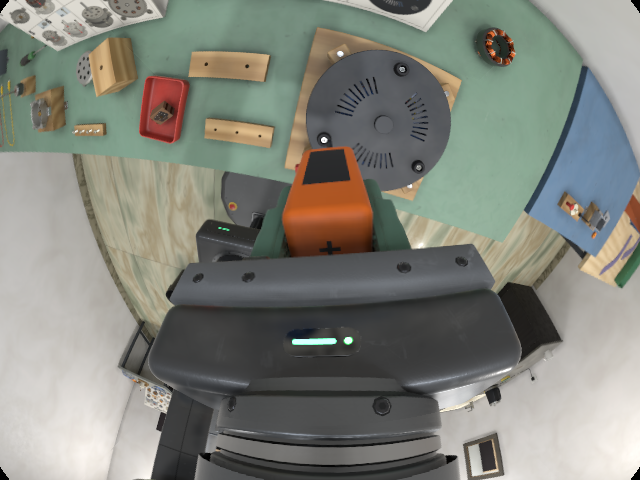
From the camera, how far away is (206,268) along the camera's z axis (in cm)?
8.1

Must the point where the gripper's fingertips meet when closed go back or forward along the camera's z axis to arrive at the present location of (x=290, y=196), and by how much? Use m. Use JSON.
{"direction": "back", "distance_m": 0.044}

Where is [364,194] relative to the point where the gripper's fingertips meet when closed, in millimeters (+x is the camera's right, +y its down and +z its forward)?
(14, 10, -51)

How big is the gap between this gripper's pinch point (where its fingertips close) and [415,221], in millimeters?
1443

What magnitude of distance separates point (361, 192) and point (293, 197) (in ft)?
0.108

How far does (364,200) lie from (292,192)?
0.038 m

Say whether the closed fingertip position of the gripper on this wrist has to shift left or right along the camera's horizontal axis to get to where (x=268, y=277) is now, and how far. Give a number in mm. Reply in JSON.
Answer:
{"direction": "left", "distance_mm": 24}

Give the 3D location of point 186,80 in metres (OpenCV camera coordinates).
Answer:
(-0.248, -0.297, 0.320)

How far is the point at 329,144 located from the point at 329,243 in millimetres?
184

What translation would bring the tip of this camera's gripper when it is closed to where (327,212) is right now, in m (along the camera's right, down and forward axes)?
(-0.004, 0.019, -0.059)

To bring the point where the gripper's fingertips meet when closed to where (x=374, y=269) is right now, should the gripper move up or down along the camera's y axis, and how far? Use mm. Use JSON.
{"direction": "down", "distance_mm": 40}

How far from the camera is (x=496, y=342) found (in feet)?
0.145

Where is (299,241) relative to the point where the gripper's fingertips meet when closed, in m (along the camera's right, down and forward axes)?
(-0.016, 0.032, -0.051)

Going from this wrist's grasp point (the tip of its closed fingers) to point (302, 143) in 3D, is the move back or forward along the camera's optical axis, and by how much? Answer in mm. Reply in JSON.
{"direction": "forward", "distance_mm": 241}

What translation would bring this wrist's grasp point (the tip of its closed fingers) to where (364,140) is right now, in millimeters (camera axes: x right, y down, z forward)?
(60, -118, 169)

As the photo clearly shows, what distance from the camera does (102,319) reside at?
5.516 ft

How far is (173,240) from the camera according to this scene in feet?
5.322

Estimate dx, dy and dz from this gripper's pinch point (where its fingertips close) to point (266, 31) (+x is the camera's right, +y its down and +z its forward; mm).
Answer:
(-98, -322, 123)

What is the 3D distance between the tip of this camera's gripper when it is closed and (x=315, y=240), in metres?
0.062

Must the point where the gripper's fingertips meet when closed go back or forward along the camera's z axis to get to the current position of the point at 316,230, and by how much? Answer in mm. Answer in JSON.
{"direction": "back", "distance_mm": 56}
